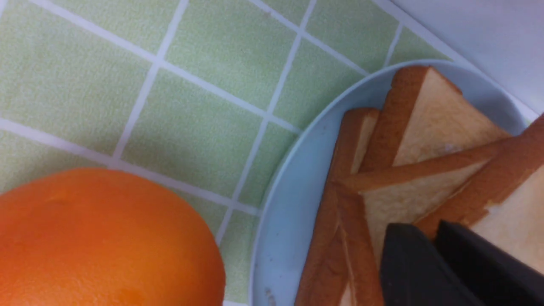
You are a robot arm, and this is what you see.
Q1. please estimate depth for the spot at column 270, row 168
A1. The depth is 16.6 cm.

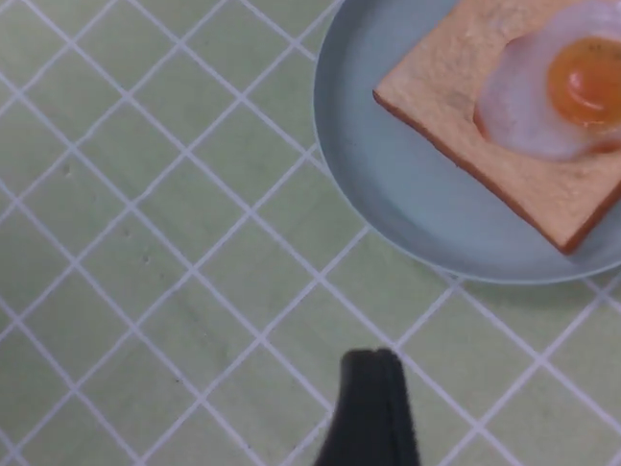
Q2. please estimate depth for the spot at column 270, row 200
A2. The depth is 42.4 cm.

